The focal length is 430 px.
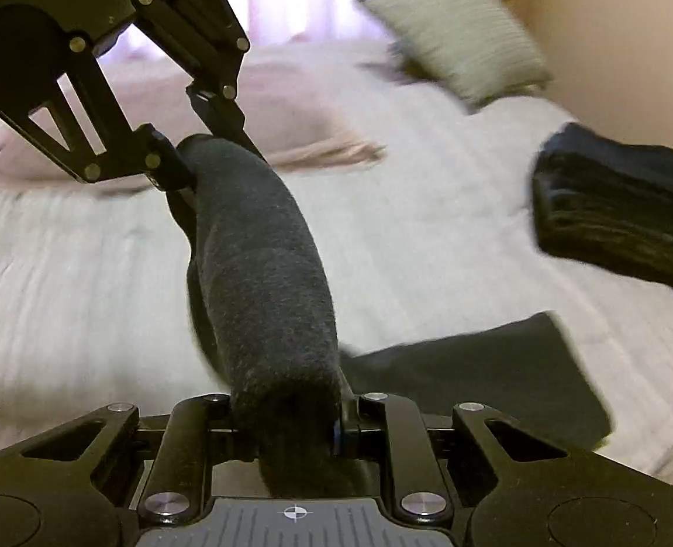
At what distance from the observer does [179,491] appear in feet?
0.19

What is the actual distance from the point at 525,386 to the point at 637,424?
0.465 feet

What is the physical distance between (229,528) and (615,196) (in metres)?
0.62

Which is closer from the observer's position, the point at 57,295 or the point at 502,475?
the point at 502,475

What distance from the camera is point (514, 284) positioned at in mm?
474

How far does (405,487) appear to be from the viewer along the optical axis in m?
0.06

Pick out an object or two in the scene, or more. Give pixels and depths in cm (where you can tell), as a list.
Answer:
- grey pillow [459,38]: 84.9 cm
- pink blanket [288,112]

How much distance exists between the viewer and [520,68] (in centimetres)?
84.6

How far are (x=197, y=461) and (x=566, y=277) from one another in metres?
0.53

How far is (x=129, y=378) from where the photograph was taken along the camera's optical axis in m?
0.34

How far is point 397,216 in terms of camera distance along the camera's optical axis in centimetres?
55.2

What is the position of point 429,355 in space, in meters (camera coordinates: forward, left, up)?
(0.376, -0.083, -0.072)

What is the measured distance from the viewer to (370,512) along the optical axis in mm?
59

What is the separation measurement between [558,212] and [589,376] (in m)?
0.24

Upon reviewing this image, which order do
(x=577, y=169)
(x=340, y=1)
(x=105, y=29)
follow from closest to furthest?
1. (x=105, y=29)
2. (x=577, y=169)
3. (x=340, y=1)

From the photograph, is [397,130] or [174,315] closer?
[174,315]

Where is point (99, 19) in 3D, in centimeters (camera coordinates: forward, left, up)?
(18.6, 12.7, 14.2)

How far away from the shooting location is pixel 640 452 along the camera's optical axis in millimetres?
313
